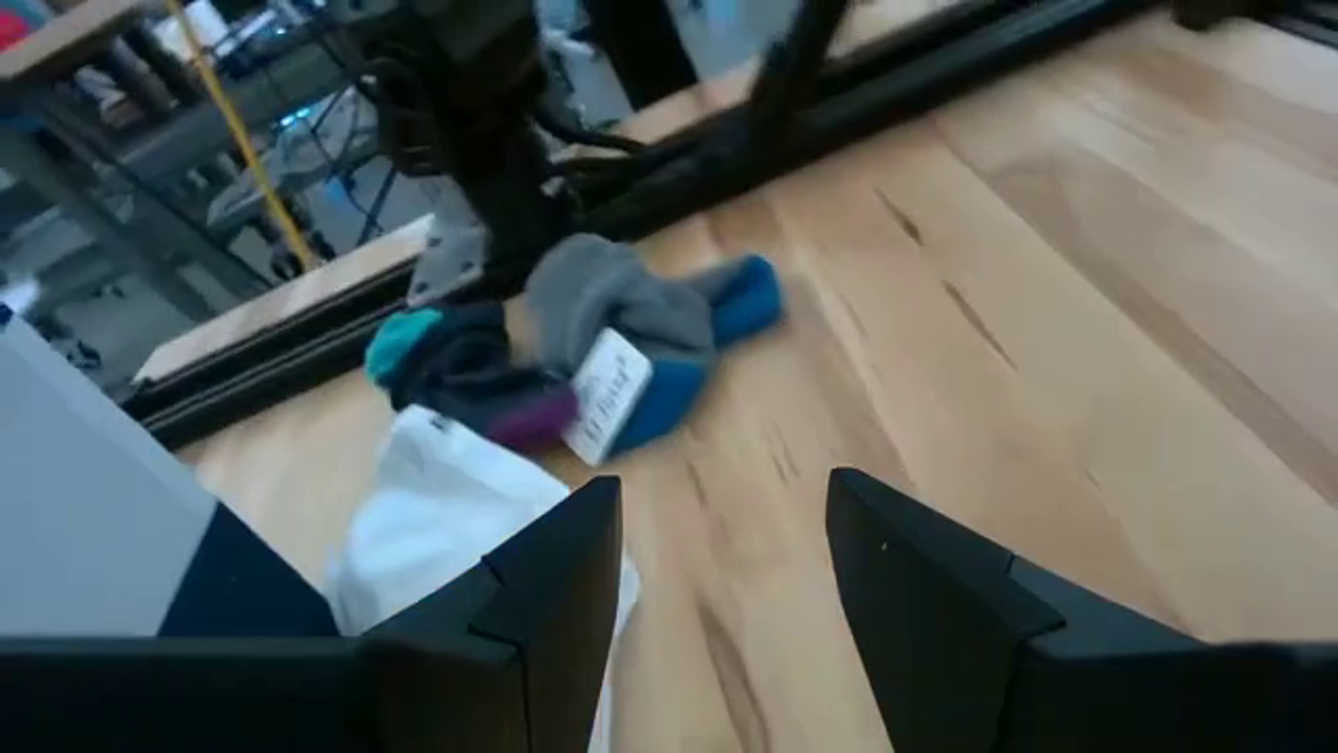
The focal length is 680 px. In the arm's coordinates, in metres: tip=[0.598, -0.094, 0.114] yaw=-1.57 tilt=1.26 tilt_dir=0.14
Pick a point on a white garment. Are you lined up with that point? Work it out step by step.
White garment: pixel (463, 492)
Spot straight below the gripper: (877, 747)
Gap right in the image ≈ -0.116 m
Gap up in the image ≈ 0.085 m
Image right, in the arm's axes = (cos(yaw), sin(yaw)) = (cos(-1.57), sin(-1.57)) = (0.001, -1.000)
Image up, in the arm's axes = (-sin(yaw), cos(yaw)) = (1.000, 0.001)
Move = gap right × image right + gap up × image up = -0.116 × (0.001, -1.000) + 0.085 × (1.000, 0.001) = (0.085, 0.116) m
New position = tip + move = (0.598, -0.094) + (0.085, 0.116) = (0.683, 0.022) m
Length of the move = √(0.085² + 0.116²) = 0.144 m
Lined up (within 0.02 m)? 0.144 ≥ 0.02, so no
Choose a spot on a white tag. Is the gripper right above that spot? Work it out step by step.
White tag: pixel (611, 377)
Spot straight below the gripper: (877, 747)
Gap right in the image ≈ -0.069 m
Gap up in the image ≈ 0.140 m
Image right, in the arm's axes = (cos(yaw), sin(yaw)) = (cos(-1.57), sin(-1.57)) = (0.001, -1.000)
Image up, in the arm's axes = (-sin(yaw), cos(yaw)) = (1.000, 0.001)
Move = gap right × image right + gap up × image up = -0.069 × (0.001, -1.000) + 0.140 × (1.000, 0.001) = (0.140, 0.069) m
New position = tip + move = (0.598, -0.094) + (0.140, 0.069) = (0.738, -0.025) m
Length of the move = √(0.140² + 0.069²) = 0.156 m
Lined up (within 0.02 m)? 0.156 ≥ 0.02, so no
